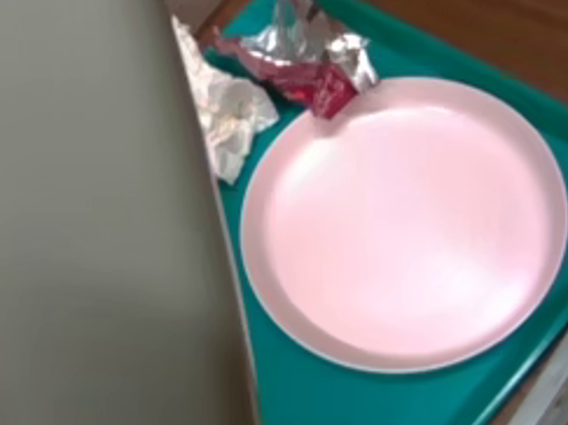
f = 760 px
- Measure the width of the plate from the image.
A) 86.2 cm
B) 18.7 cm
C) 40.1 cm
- B
